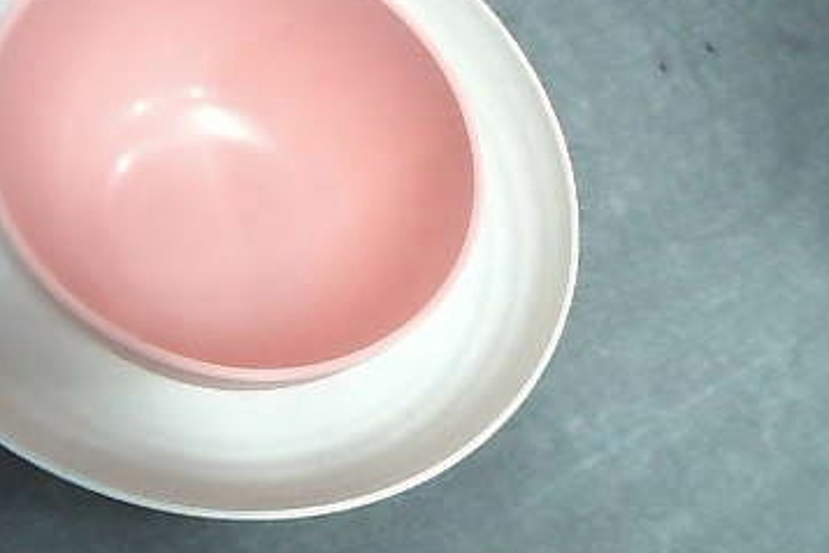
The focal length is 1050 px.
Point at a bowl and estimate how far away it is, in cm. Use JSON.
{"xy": [228, 147], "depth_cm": 30.6}
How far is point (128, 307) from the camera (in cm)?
27.6
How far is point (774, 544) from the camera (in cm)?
34.4
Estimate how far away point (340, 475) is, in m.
0.257
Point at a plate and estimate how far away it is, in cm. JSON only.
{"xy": [400, 421], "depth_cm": 26.8}
